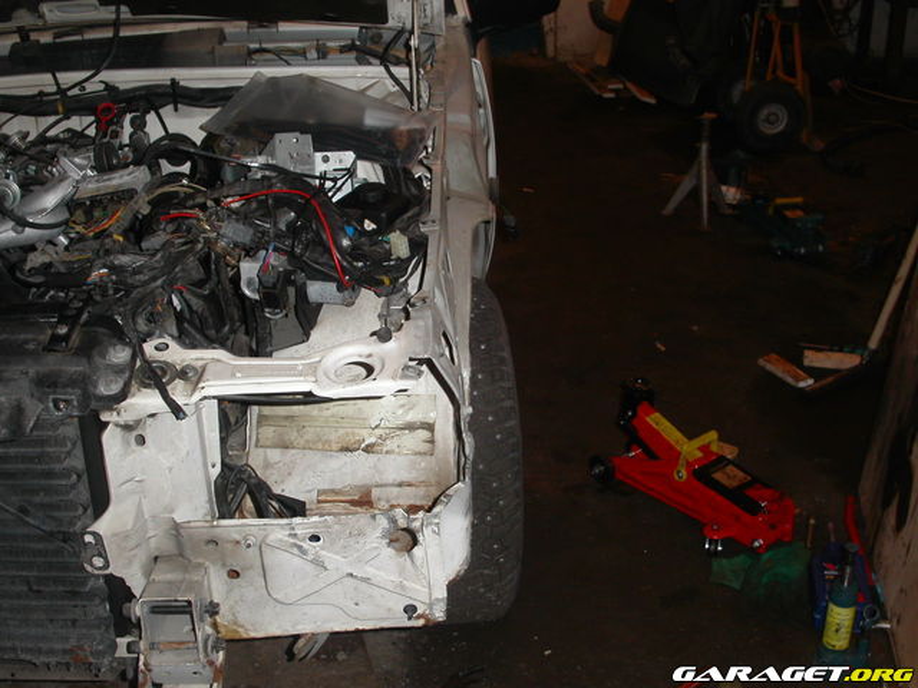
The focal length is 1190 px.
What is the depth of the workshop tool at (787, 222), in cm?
376.0
